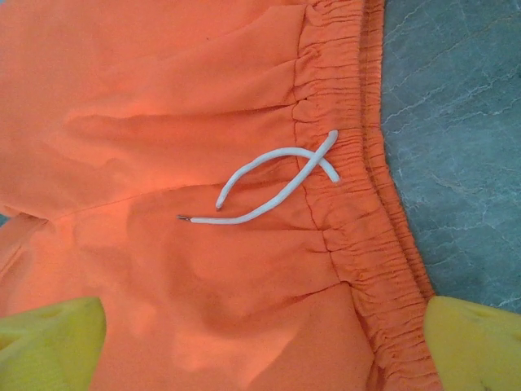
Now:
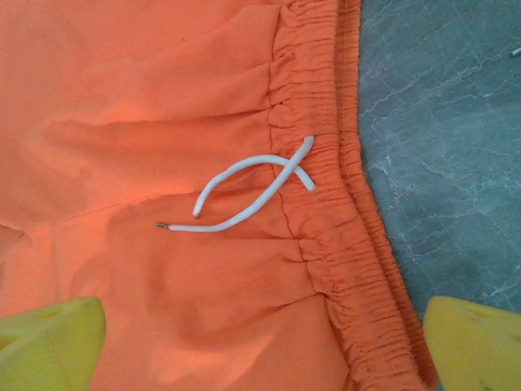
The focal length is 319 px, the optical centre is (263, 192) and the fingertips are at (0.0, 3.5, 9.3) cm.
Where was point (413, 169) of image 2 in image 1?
[424, 182]
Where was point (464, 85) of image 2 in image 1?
[474, 102]
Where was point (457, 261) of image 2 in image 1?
[466, 272]
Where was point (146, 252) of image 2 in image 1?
[167, 243]
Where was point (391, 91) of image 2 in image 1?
[404, 106]
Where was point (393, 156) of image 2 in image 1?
[405, 169]
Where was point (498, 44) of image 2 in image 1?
[508, 64]
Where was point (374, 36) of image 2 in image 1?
[388, 53]
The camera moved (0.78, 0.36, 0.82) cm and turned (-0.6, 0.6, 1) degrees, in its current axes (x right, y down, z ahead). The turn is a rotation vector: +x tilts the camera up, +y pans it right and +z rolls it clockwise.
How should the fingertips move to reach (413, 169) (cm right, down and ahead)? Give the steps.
Match in image 1: (424, 182)
Lens distortion: small
Without the rotation = (424, 182) rotated by (0.6, -0.6, -1) degrees = (420, 176)
Shift in x = 420 − 413 = 7 px, too small to triangulate
Estimated depth ≈ 18.6 cm
Right of the camera = (x − centre x) × depth / focal length = (413 − 263) × 18.6 / 319 = 8.7 cm
Down from the camera = (y − centre y) × depth / focal length = (169 − 192) × 18.6 / 319 = -1.3 cm
Offset = (right, down, depth) − fingertips = (8.7, -1.3, 18.6) − (0.0, 3.5, 9.3) = (8.7, -4.8, 9.3) cm
If I closed now, would that point be between the fingertips? no
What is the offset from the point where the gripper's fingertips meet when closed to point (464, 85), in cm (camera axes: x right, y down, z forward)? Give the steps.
Match in image 1: (474, 102)
Lens distortion: small, but the shift is too small to rely on once the turn is undone
Estimated depth ≈ 17.7 cm
Right of the camera ≈ 11.3 cm
Down from the camera ≈ -6.0 cm
Offset = (right, down, depth) − fingertips = (11.3, -6.0, 17.7) − (0.0, 3.5, 9.3) = (11.3, -9.5, 8.4) cm
If I closed now, would that point be between the fingertips? no
